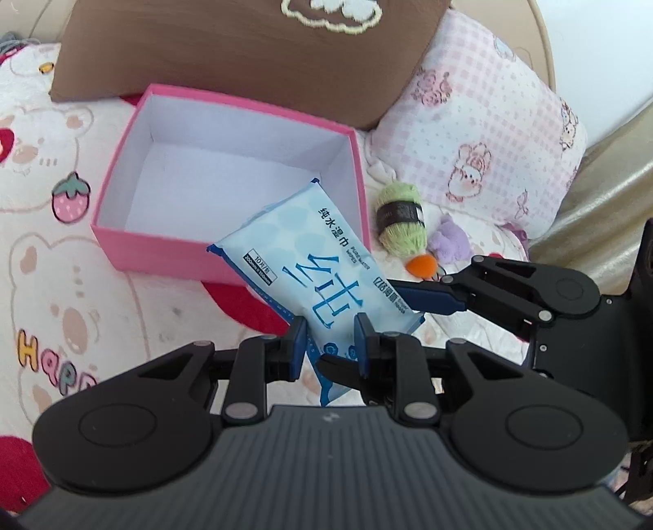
farther item, pixel (571, 181) vs pixel (126, 227) = pixel (571, 181)
range to pixel (433, 13) (cm) = 37.3
pixel (242, 298) depth estimate (cm) = 35.4
farther item, pixel (205, 321) vs pixel (160, 452) = pixel (205, 321)
measured depth of pixel (104, 203) (cm) = 23.2
Euclidean distance pixel (242, 298) to pixel (104, 203) (cm) = 19.4
